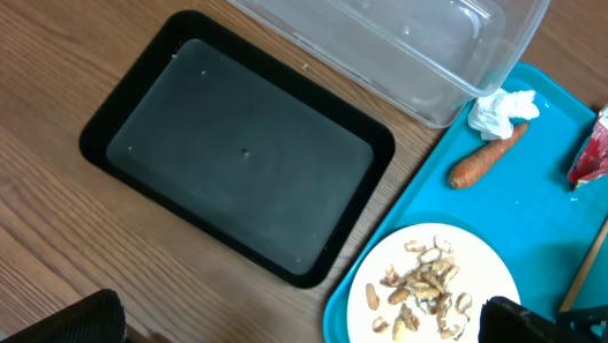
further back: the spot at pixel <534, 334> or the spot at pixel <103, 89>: spot at pixel <103, 89>
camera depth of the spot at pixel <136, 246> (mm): 369
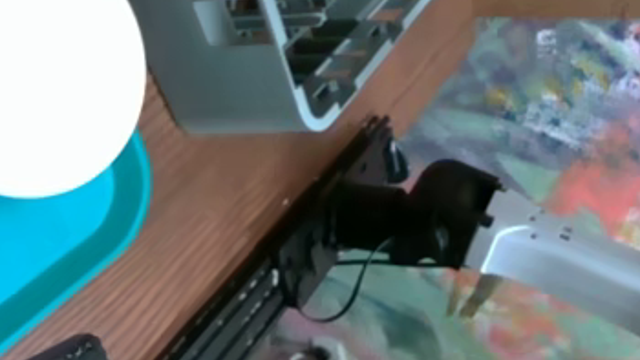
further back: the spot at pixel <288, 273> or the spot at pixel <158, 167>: spot at pixel <288, 273>
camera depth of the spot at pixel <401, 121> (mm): 735
